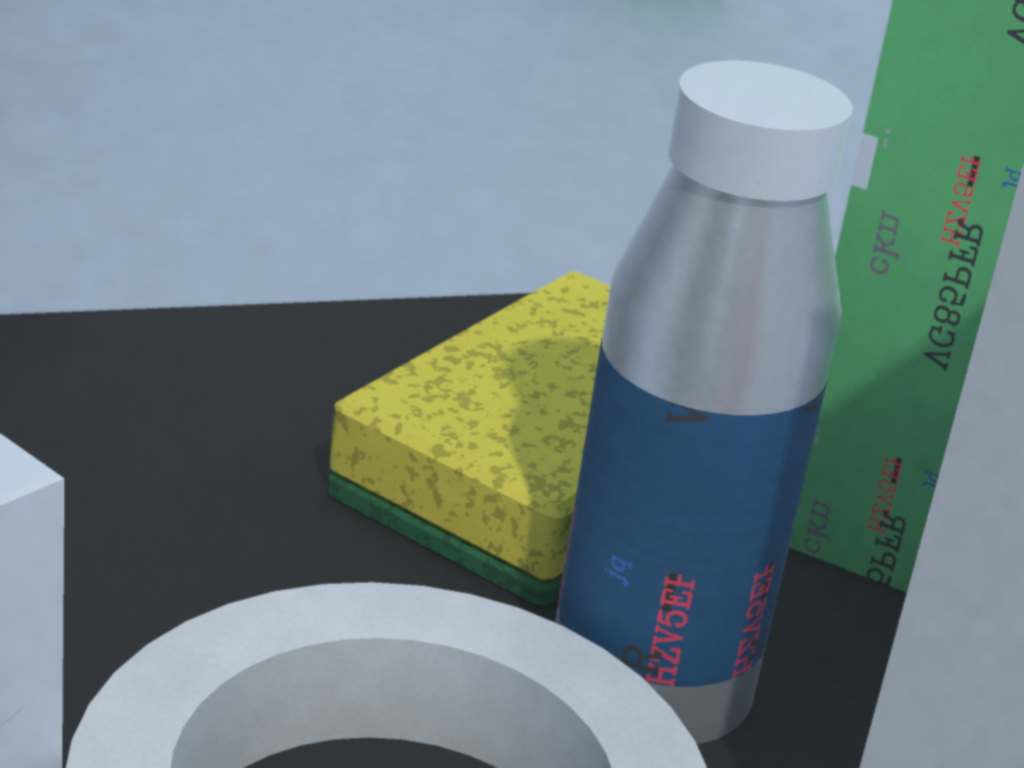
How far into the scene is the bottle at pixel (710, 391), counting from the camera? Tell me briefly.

Roughly 13.9 inches from the viewpoint.

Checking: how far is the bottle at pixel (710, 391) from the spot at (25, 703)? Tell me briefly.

approx 5.0 inches

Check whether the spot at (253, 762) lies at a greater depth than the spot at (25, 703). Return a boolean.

true

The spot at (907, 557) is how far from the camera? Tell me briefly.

17.4 inches from the camera.

